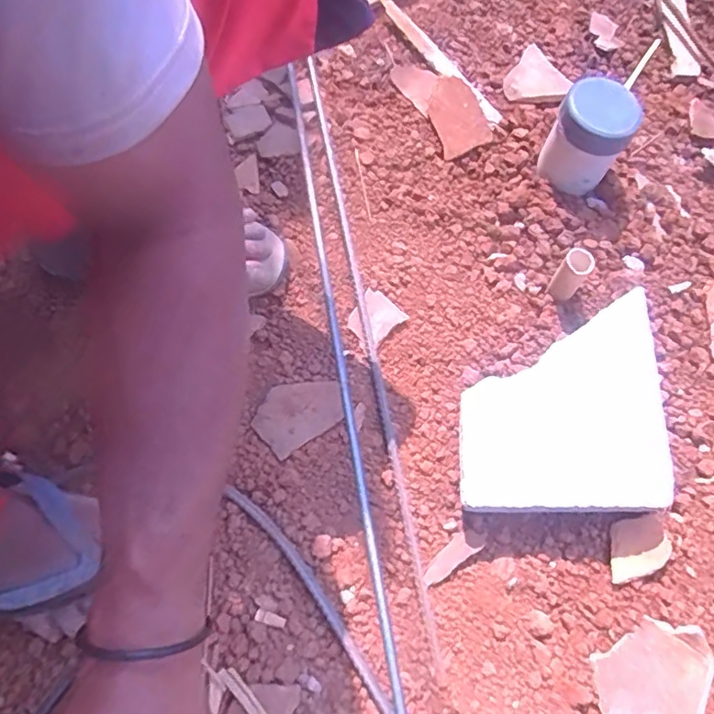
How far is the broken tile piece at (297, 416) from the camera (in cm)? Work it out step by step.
Opposite edges: (258, 436), (338, 384)
Real size ~ 10.1 cm
Size in pixels = sqrt((338 - 258)**2 + (436 - 384)**2) = 95 px
Focal length ~ 560 px
Distance = focal length * real size / size in pixels = 560 * 10.1 / 95 = 59.5 cm
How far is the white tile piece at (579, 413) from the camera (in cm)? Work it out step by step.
Opposite edges: (637, 287), (637, 511)
Real size ~ 22.2 cm
Size in pixels = 511 - 287 = 224 px
Distance = focal length * real size / size in pixels = 560 * 22.2 / 224 = 55.5 cm
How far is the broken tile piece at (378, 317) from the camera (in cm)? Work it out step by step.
Opposite edges: (391, 301), (357, 339)
Real size ~ 5.9 cm
Size in pixels = sqrt((391 - 357)**2 + (339 - 301)**2) = 51 px
Distance = focal length * real size / size in pixels = 560 * 5.9 / 51 = 64.8 cm
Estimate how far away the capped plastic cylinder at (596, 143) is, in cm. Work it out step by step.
Opposite edges: (620, 83), (555, 189)
Real size ~ 15.4 cm
Size in pixels = sqrt((620 - 555)**2 + (189 - 83)**2) = 124 px
Distance = focal length * real size / size in pixels = 560 * 15.4 / 124 = 69.5 cm
